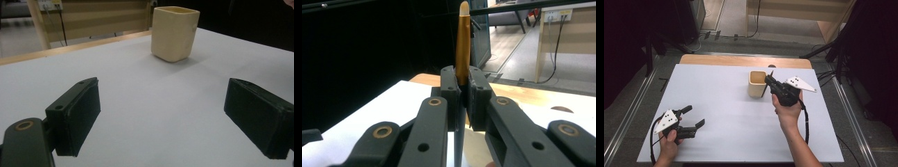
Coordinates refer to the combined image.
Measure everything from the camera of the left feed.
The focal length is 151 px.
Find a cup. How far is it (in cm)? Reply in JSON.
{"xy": [174, 33], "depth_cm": 31.0}
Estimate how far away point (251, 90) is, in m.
0.081
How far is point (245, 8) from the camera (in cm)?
80.3
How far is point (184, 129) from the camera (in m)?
0.199
